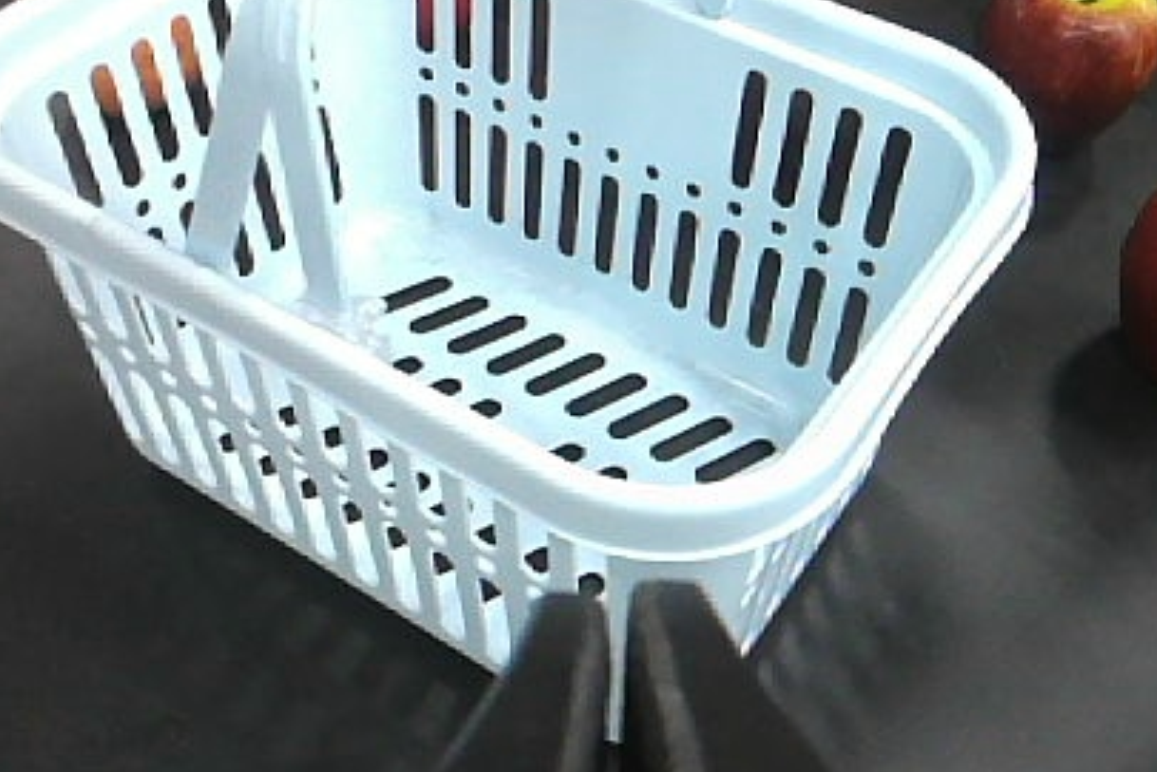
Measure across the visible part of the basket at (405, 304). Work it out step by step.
Actual span ≈ 25.4 cm
Edge pixels: (170, 470), (834, 4)
Span in the image = sqrt((834 - 170)^2 + (470 - 4)^2) = 811 px
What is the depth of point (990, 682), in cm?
43.4
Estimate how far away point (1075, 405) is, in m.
0.52
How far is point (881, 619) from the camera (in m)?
0.45
